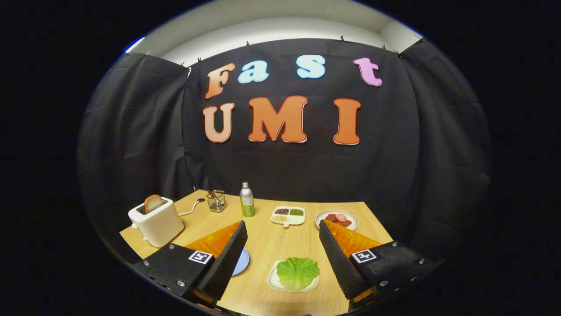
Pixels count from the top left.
A straight line from the surface at <215, 92> to the surface at <215, 142> would be 46.6 centimeters long.
Depth-wise, of the table at <263, 237> and the blue plate at <242, 262>, the nearer is the blue plate.
The surface at <191, 130> has a depth from the camera of 104.1 centimeters.
The bottle at <246, 200> is at a depth of 62.4 centimeters.
